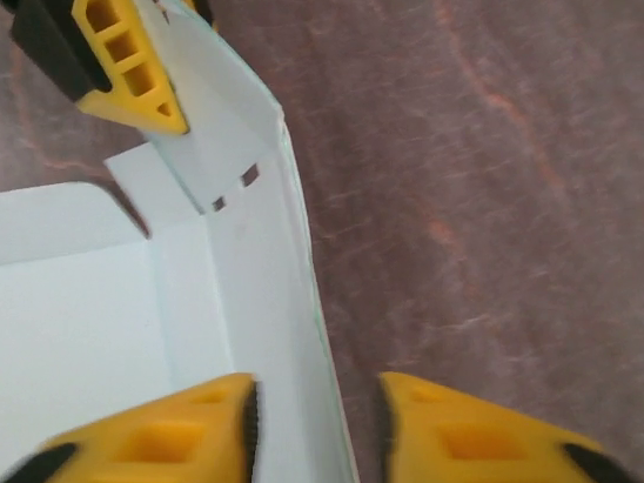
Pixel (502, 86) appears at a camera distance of 34 cm.
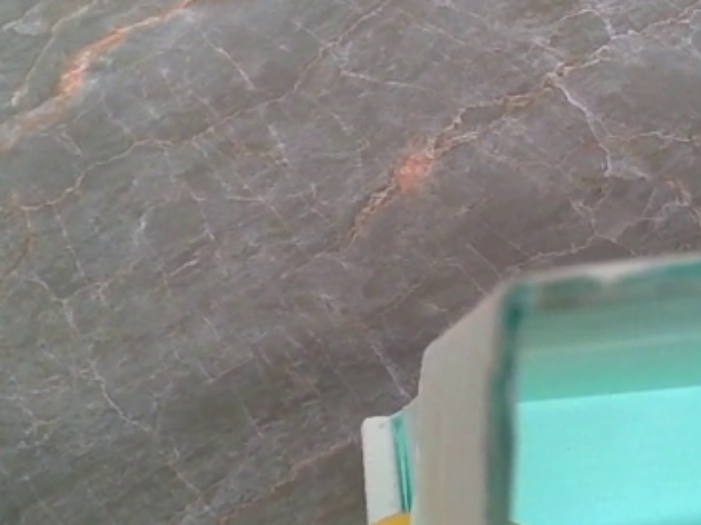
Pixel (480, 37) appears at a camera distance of 26 cm.
